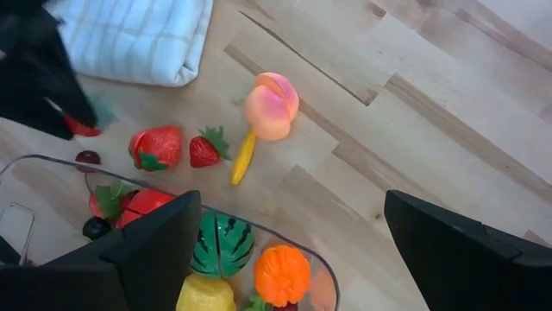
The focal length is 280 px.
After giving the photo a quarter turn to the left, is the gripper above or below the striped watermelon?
Above.
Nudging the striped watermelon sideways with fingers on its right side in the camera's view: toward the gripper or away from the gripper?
Away from the gripper.
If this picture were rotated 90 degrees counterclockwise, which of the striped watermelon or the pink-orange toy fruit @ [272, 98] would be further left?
The pink-orange toy fruit.
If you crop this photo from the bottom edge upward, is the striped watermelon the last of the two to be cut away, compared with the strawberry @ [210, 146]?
No.
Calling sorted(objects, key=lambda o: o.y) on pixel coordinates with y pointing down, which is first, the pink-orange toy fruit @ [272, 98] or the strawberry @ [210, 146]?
The pink-orange toy fruit.
